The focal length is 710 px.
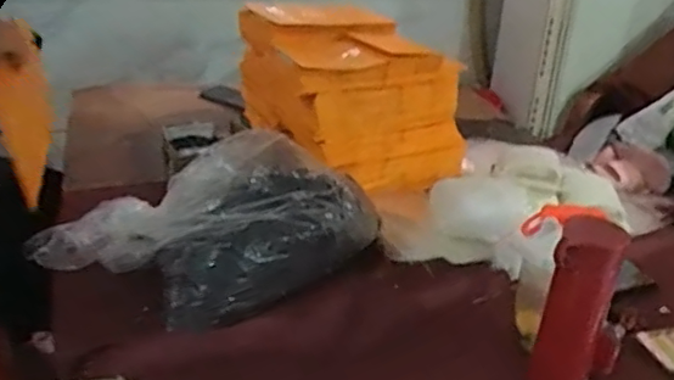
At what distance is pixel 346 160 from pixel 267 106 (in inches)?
13.06

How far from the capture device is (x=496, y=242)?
41.11 inches

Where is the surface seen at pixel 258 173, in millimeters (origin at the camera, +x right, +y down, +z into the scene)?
(-104, -22, 937)

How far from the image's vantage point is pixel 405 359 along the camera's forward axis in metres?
0.905

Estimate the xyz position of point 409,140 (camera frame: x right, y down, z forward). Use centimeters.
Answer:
(12.4, -8.4, 121.0)

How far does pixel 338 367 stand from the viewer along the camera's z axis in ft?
2.811

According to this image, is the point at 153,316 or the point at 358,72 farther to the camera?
the point at 358,72

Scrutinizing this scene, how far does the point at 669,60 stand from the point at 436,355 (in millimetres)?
1300

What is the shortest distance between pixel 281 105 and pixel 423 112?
319 mm

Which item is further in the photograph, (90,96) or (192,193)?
(90,96)

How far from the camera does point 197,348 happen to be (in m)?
0.831

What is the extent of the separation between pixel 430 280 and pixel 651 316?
11.70 inches

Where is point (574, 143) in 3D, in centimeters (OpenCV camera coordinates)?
(65.0, -12.8, 193.0)

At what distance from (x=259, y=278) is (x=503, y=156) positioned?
0.569m

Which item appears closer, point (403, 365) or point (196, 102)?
point (403, 365)

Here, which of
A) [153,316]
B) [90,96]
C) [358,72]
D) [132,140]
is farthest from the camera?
[90,96]

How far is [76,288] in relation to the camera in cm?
93.0

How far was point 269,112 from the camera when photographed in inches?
55.80

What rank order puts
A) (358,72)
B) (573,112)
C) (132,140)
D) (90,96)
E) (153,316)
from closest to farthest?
(153,316) < (358,72) < (132,140) < (90,96) < (573,112)

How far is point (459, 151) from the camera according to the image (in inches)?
48.47

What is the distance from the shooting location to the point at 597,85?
198.9 centimetres

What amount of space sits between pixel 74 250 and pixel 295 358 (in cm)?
33.6

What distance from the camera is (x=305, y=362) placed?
0.849 meters
